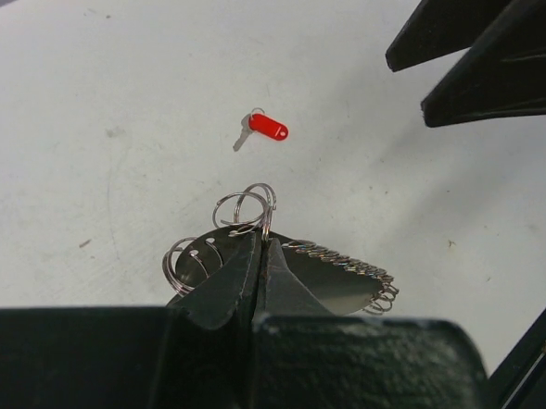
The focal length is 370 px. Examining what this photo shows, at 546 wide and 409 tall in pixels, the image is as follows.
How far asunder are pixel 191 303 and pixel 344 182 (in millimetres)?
340

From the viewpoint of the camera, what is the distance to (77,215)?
37.3 cm

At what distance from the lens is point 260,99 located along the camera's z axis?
0.440 meters

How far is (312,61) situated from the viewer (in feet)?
1.536

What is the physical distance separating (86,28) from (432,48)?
17.60 inches

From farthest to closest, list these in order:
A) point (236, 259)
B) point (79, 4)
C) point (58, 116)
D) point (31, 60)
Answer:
point (79, 4), point (31, 60), point (58, 116), point (236, 259)

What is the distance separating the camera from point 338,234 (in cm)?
38.0

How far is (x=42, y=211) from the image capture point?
0.373m

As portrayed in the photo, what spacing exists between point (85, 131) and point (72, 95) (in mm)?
56

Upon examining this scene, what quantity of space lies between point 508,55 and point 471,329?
0.956 ft

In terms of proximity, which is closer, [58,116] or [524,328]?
[524,328]

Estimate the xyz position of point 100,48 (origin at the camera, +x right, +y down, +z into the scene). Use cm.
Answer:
(-21.9, -19.9, 45.9)

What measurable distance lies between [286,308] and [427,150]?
400 mm

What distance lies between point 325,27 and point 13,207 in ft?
1.430

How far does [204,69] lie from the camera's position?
0.454m

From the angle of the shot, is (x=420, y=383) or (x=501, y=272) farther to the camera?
(x=501, y=272)

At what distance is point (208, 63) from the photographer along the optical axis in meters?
0.458

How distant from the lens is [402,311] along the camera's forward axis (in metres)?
0.353

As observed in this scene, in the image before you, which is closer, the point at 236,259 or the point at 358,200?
the point at 236,259

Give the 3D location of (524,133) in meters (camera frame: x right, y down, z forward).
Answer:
(0.310, -0.088, 0.443)

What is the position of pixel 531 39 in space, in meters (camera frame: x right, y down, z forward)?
(0.101, -0.065, 0.140)

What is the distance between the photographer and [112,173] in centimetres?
39.3

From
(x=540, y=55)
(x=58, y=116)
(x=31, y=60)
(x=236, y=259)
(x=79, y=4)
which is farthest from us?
(x=79, y=4)
